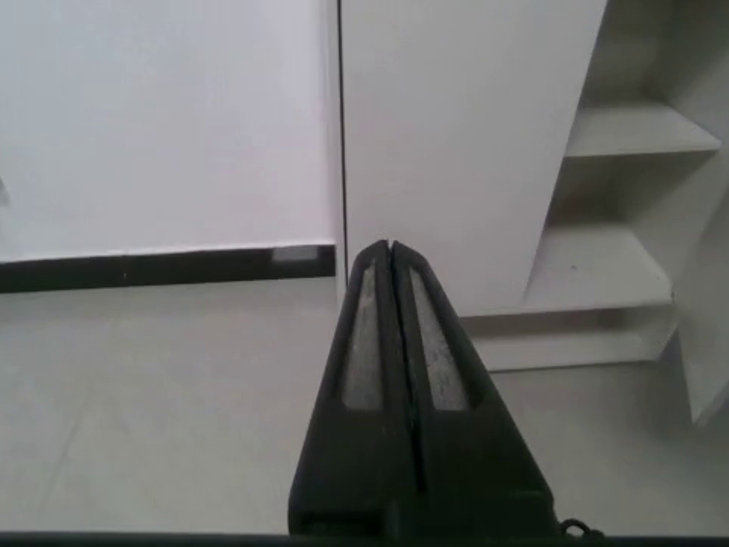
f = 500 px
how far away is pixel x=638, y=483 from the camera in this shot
Around 70.1 cm.

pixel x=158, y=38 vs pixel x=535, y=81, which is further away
Pixel x=158, y=38.

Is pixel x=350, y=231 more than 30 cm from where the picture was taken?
Yes.

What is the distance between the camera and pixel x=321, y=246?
Around 94.5 cm.

